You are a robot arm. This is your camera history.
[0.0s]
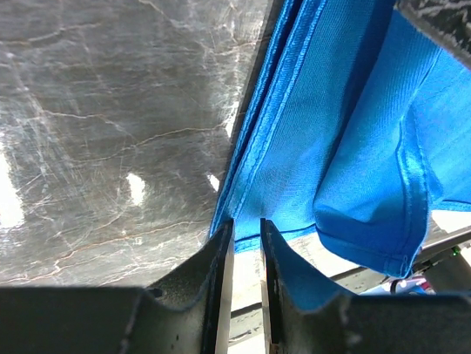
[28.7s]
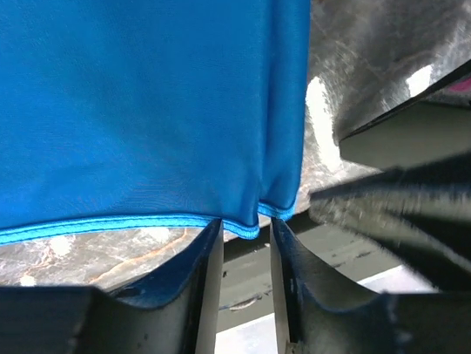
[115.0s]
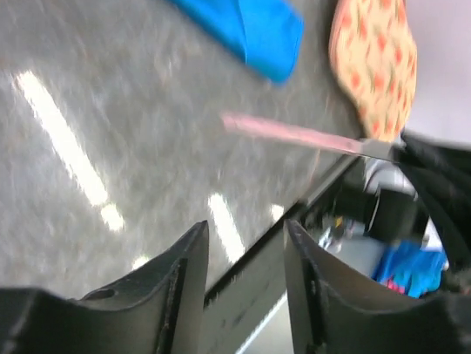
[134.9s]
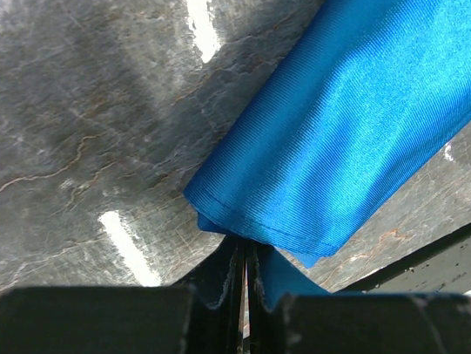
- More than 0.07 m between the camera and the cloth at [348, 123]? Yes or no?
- yes
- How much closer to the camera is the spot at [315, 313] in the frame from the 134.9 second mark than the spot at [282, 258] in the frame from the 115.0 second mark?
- 0.475 m
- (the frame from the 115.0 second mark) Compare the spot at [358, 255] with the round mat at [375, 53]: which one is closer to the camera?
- the round mat at [375, 53]
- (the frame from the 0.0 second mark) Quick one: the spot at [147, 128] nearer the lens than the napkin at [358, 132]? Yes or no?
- yes
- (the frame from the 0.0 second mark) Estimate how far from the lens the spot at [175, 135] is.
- approximately 0.097 m
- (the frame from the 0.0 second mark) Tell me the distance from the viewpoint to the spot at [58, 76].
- approximately 0.071 m
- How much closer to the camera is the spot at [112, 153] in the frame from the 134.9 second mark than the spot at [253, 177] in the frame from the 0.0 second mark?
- 0.022 m
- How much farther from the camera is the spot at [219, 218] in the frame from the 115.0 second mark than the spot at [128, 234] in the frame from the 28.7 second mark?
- 0.220 m
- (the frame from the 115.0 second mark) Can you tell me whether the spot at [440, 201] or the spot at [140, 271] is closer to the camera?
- the spot at [140, 271]
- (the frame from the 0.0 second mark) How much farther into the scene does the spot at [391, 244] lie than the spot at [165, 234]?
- approximately 0.021 m
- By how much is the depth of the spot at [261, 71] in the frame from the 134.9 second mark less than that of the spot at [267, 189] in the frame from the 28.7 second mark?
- 0.037 m
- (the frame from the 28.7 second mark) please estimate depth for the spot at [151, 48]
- approximately 0.104 m
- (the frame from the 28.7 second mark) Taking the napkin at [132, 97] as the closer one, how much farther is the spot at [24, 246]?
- approximately 0.049 m
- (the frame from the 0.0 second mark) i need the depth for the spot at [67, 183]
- approximately 0.095 m
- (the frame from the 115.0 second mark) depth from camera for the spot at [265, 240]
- approximately 0.472 m
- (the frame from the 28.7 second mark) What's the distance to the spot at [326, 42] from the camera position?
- approximately 0.116 m
